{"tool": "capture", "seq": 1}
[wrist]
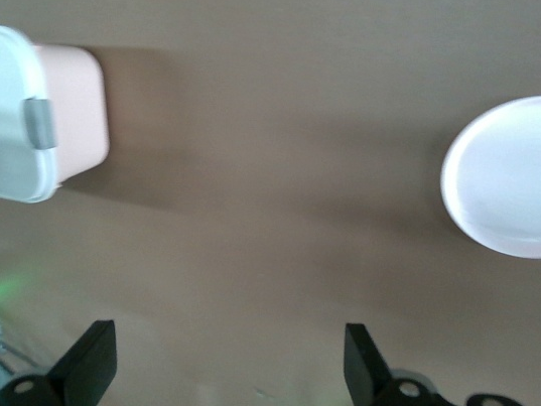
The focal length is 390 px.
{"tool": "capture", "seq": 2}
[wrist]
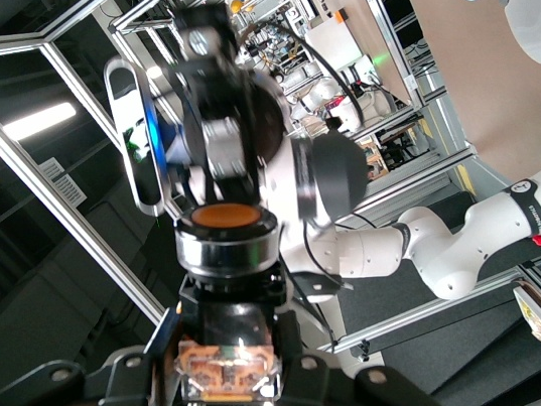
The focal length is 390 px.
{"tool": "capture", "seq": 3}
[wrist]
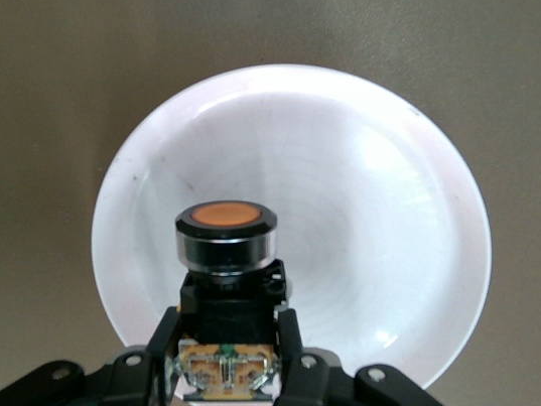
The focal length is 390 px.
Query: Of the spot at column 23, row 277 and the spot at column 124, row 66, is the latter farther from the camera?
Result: No
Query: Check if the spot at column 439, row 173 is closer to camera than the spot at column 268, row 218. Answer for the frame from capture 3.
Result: No
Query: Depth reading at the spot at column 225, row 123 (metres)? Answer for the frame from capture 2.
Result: About 0.231 m.
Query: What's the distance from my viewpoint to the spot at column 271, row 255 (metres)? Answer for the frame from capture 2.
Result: Maybe 0.137 m.
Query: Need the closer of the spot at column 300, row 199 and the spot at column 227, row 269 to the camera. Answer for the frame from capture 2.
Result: The spot at column 227, row 269 is closest.
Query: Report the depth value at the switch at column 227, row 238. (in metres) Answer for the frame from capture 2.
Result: 0.127 m from the camera.
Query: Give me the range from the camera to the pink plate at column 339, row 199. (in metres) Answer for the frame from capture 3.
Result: 0.187 m or so.
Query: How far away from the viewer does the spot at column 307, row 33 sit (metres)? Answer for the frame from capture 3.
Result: About 0.172 m from the camera.
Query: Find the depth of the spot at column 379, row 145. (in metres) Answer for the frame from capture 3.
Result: Maybe 0.174 m.
